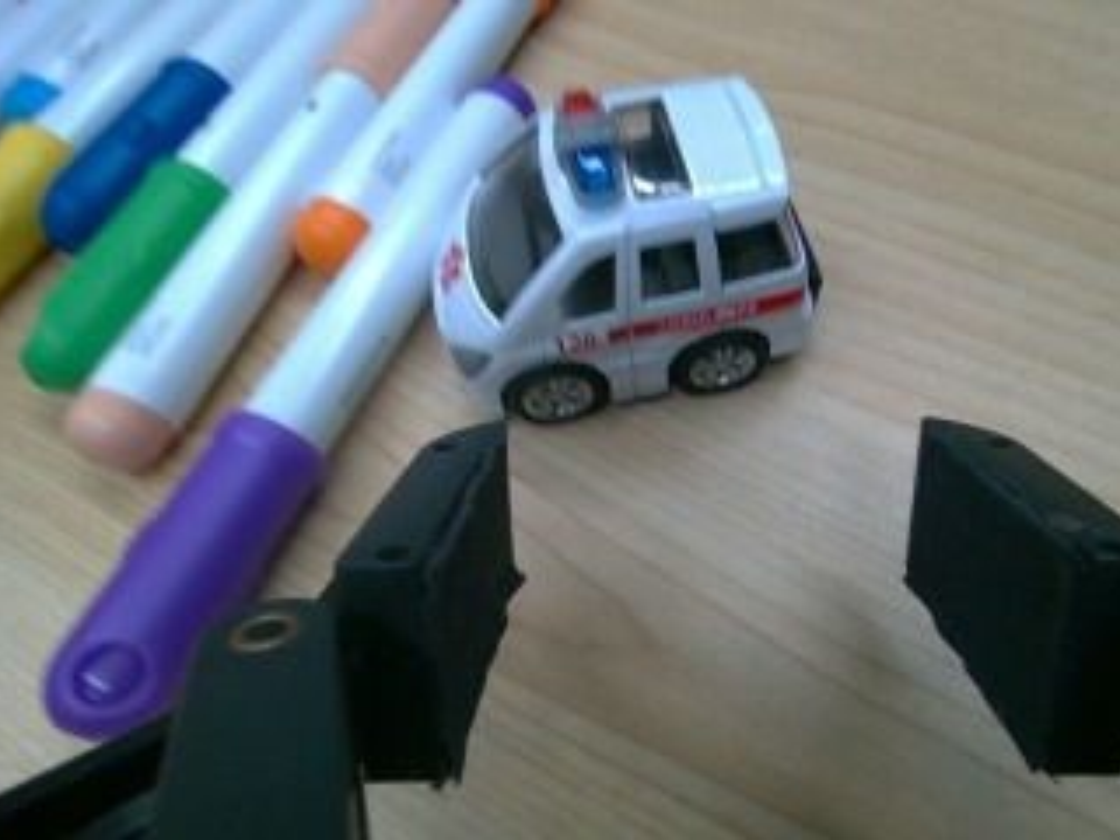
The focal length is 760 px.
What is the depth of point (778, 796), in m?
0.106
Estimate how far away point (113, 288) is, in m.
0.129
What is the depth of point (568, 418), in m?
0.131
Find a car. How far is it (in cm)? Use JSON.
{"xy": [631, 246], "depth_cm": 10.5}
